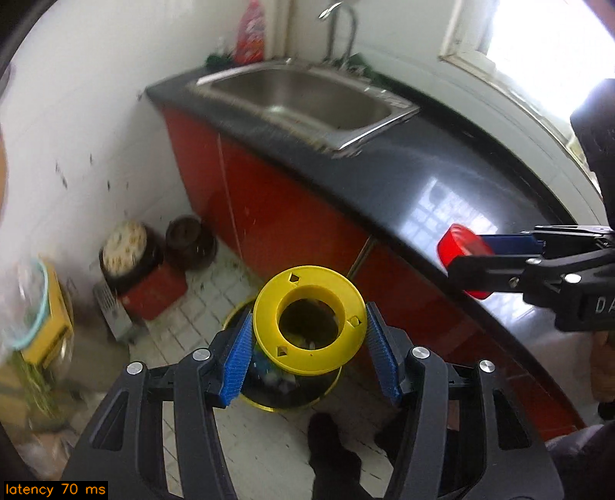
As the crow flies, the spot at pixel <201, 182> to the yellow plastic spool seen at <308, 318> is 52.6 cm.
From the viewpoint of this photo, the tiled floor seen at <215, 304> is 93.7 cm away.
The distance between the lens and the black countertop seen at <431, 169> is 33.3 cm.
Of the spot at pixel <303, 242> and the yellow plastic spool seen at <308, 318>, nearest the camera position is the spot at pixel <303, 242>.
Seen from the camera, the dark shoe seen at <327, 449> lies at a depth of 56.6 cm.
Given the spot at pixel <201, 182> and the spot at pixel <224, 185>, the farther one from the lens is the spot at pixel <201, 182>.
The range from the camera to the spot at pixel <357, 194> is 27.7 cm.
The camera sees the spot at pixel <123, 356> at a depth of 67.8 cm.
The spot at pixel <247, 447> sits 63.3 cm from the camera.
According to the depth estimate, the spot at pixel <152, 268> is 70.0 cm from the camera.
